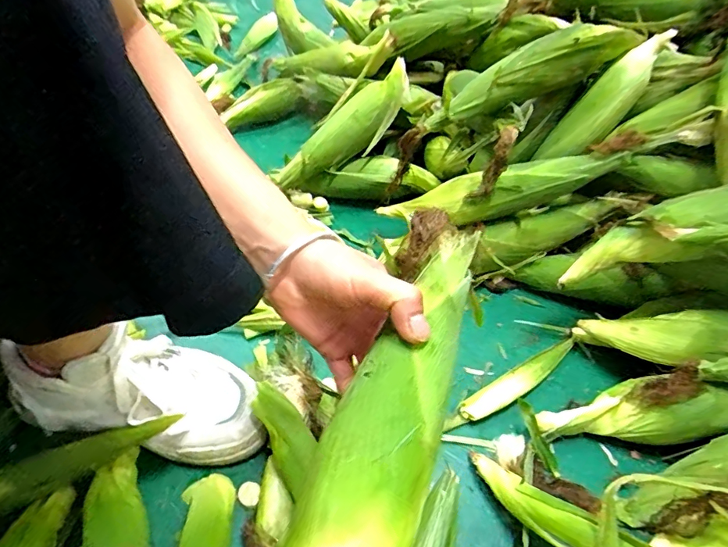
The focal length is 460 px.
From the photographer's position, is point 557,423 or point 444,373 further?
point 557,423

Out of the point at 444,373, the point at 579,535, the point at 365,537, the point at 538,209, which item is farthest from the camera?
the point at 538,209

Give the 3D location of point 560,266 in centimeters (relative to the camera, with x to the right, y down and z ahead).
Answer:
(25.5, -0.9, 60.4)

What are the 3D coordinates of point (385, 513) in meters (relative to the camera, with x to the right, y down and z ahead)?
(0.011, 0.123, 0.238)

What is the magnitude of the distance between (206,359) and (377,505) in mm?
293

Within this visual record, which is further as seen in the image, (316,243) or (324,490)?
(316,243)

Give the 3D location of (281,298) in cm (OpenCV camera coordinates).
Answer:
(-5.4, 1.6, 30.7)

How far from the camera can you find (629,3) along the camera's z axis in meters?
0.602

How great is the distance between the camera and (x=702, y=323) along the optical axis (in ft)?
1.559

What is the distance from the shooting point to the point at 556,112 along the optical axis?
600mm

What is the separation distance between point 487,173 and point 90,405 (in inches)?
18.96

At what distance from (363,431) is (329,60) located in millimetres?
749

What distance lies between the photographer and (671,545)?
1.231 ft

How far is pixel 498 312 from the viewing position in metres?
0.605

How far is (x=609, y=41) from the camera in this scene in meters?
0.542

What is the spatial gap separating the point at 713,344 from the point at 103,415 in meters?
0.583

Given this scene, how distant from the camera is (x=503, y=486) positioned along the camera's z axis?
42.9cm

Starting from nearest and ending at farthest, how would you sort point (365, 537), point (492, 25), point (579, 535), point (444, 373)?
point (365, 537)
point (444, 373)
point (579, 535)
point (492, 25)

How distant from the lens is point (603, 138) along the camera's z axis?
58.0 cm

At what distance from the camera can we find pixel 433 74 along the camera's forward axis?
85.4cm

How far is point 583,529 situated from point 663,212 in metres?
0.320

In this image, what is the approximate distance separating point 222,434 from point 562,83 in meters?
0.571

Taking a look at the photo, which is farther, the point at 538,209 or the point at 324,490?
the point at 538,209
